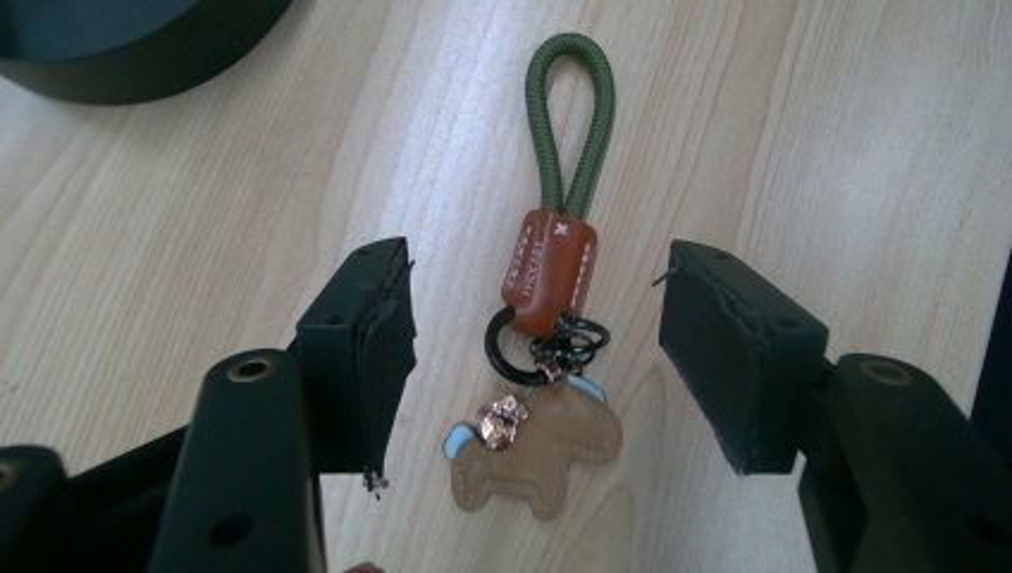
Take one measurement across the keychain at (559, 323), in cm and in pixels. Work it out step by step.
Real size ≈ 14.0 cm
Endpoints: (521, 495), (612, 87)
Size in the image = √((612 − 521)² + (495 − 87)²) = 418 px
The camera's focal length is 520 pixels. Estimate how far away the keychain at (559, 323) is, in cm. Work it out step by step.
Distance from the camera = focal length × real size ÷ size in the image = 520 × 14.0 ÷ 418 = 17.4 cm
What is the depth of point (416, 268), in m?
0.180
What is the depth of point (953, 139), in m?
0.178
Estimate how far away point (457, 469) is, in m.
0.170
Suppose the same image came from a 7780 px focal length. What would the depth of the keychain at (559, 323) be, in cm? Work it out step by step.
Distance from the camera = focal length × real size ÷ size in the image = 7780 × 14.0 ÷ 418 = 260.6 cm
